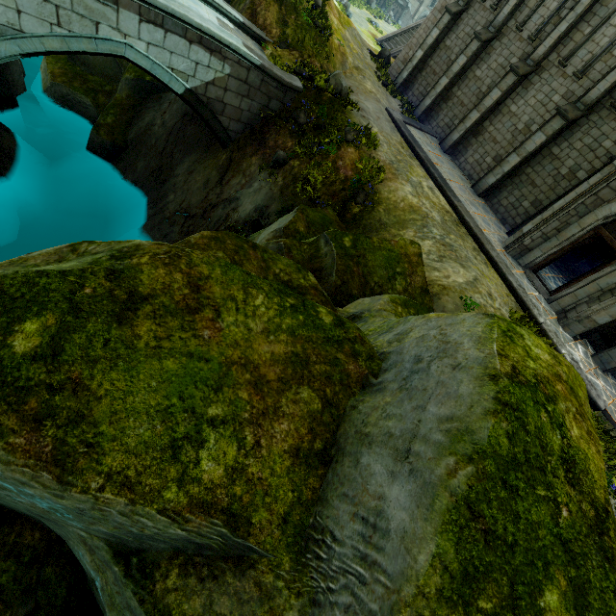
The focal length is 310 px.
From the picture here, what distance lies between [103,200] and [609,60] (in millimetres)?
23474

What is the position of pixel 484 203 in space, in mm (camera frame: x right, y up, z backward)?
(8991, 5316, -15680)

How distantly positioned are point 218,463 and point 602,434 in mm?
11505

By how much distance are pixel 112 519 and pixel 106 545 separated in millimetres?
500

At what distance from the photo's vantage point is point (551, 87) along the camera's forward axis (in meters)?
13.9

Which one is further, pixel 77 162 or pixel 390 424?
pixel 77 162

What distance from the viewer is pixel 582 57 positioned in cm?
1300

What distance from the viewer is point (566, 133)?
44.1 feet

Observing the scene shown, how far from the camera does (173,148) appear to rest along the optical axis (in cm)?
1482

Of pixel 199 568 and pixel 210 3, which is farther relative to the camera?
pixel 210 3

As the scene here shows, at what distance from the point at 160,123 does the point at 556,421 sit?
18.1m

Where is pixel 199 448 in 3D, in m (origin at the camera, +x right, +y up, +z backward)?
(-0.90, -1.16, -2.55)

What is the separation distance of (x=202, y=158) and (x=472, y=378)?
49.7 feet

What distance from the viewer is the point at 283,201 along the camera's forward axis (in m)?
12.4

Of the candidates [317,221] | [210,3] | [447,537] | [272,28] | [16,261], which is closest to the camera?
[447,537]

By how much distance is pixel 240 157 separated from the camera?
1326cm

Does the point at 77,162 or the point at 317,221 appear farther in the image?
the point at 77,162

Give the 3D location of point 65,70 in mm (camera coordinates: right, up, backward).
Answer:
(-12501, 12253, -15906)

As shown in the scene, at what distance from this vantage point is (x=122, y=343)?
2645 mm

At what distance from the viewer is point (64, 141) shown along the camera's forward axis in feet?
55.7

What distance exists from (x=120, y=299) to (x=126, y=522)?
5.86 ft

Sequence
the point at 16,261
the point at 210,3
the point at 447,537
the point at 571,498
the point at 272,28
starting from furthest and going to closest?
the point at 272,28, the point at 210,3, the point at 16,261, the point at 571,498, the point at 447,537

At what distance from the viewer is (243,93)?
1174 centimetres
